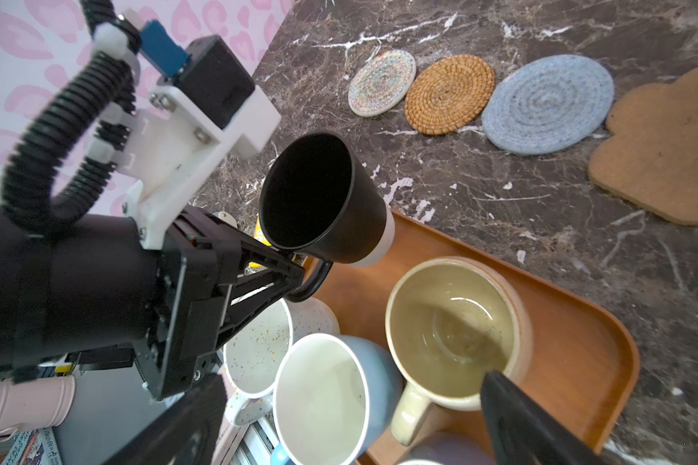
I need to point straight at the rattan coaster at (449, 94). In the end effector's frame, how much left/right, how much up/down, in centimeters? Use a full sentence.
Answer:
In the gripper's frame, pointing the fingers straight at the rattan coaster at (449, 94) calls for a shift of 12.5 centimeters right and 8.7 centimeters up.
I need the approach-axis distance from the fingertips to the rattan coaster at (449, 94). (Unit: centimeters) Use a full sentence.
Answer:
The rattan coaster at (449, 94) lies ahead of the gripper tips, along the gripper axis, by 30.3 centimeters.
